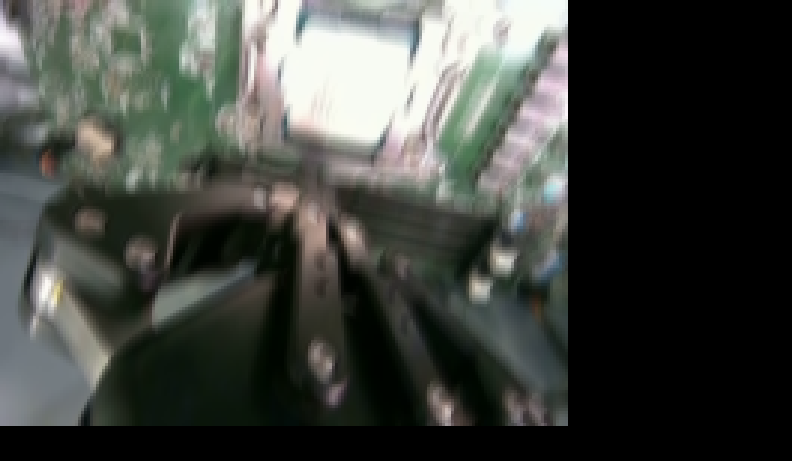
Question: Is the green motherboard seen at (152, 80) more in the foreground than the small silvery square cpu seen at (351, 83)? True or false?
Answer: False.

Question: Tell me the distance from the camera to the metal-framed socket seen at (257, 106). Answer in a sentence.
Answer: The camera is 5.8 inches from the metal-framed socket seen at (257, 106).

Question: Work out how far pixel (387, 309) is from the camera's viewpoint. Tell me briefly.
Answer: Around 3.3 inches.

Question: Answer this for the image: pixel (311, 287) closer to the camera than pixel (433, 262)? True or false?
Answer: True.

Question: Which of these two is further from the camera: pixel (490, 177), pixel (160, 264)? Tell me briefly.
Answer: The more distant is pixel (490, 177).

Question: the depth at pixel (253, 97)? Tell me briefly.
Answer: 5.7 inches, roughly.

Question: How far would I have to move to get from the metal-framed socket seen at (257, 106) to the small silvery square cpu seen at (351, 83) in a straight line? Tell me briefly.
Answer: About 1.6 inches.

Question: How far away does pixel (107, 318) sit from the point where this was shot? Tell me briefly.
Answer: Approximately 2.7 inches.

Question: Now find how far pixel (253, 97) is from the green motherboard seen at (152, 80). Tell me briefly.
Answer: The distance is about 1.9 inches.

